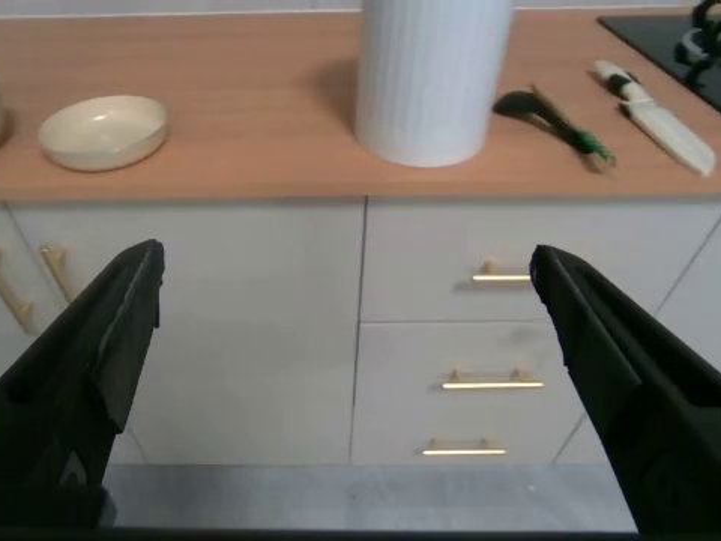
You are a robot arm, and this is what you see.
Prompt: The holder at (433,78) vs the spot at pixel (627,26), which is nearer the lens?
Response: The holder at (433,78)

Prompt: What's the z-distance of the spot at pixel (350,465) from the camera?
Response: 1.010 metres

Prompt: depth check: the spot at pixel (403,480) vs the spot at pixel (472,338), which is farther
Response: The spot at pixel (403,480)

